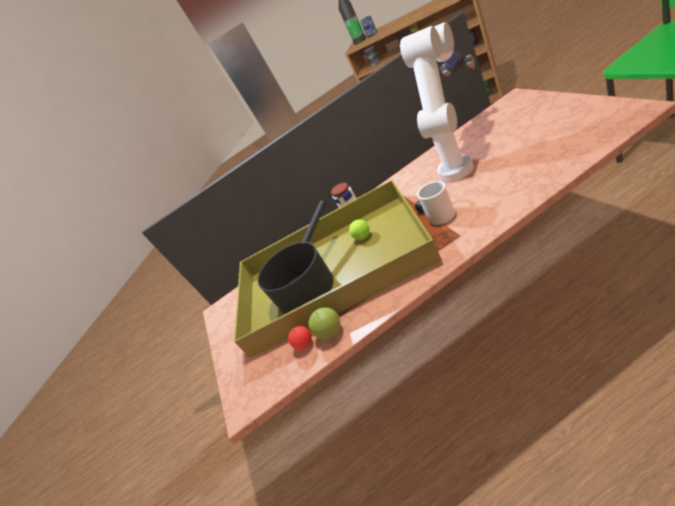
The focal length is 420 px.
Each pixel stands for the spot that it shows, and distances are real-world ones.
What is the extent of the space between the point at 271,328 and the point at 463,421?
2.556ft

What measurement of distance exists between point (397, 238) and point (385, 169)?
1.946ft

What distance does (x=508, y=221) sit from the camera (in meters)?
1.104

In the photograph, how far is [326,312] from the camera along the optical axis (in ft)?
3.498

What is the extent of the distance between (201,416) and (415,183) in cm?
155.1

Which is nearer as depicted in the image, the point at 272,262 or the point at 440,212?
the point at 440,212

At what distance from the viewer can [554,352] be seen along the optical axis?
1476mm

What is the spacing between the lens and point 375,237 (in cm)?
133.1

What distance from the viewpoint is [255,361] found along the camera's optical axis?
3.849 ft

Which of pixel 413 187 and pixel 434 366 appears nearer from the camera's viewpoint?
pixel 413 187

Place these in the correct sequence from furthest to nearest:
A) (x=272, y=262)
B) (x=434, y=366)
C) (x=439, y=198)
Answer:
(x=434, y=366) > (x=272, y=262) > (x=439, y=198)

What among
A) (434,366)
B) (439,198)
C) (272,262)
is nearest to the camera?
(439,198)

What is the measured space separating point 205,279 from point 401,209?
825 millimetres

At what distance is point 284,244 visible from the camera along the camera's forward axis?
4.829 feet

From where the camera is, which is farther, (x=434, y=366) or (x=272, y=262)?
(x=434, y=366)

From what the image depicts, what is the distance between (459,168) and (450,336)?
0.734 m

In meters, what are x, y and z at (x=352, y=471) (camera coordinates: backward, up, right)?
(-1.506, -0.782, 0.053)

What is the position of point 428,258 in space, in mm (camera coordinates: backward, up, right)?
(-1100, -14, 237)

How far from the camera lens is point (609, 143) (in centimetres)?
113.9

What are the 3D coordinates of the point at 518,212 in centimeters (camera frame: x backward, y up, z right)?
(-111.1, 10.8, 47.7)

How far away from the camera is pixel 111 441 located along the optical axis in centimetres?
228.5

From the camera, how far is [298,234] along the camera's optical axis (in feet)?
4.779

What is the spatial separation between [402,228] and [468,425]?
0.718 m
